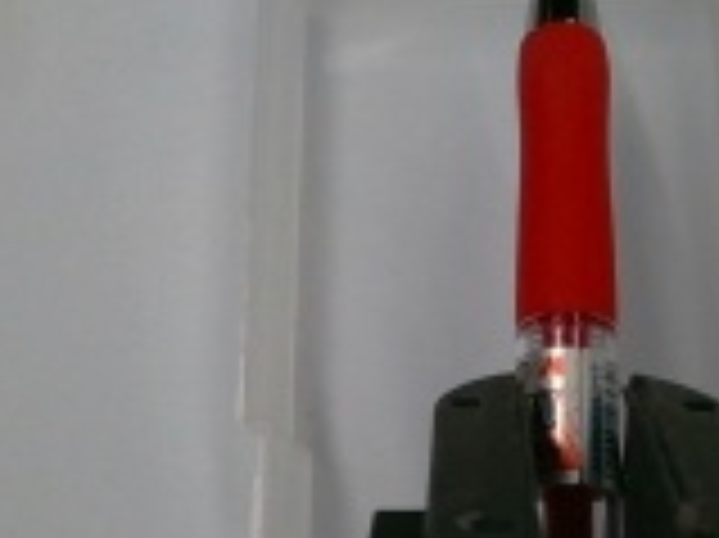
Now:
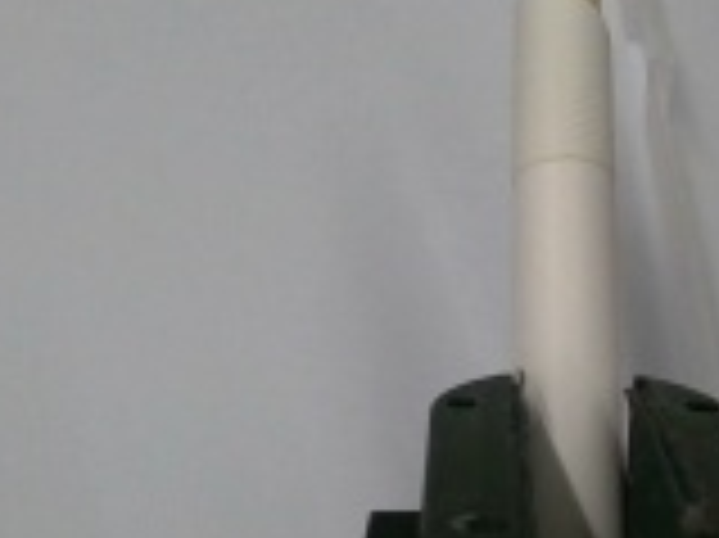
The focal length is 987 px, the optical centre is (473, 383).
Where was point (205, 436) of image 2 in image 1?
out of view
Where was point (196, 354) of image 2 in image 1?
out of view
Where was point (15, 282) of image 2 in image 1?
out of view
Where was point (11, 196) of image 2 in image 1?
out of view
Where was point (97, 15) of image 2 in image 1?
out of view
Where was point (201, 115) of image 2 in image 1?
out of view
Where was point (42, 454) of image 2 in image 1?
out of view
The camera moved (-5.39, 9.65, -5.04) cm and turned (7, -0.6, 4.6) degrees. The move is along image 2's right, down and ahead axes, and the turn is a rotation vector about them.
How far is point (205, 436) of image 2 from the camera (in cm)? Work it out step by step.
In image 1: out of view, so can't triangulate
Depth ≈ 16.9 cm
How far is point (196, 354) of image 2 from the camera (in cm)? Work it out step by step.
In image 1: out of view, so can't triangulate
Depth ≈ 17.5 cm
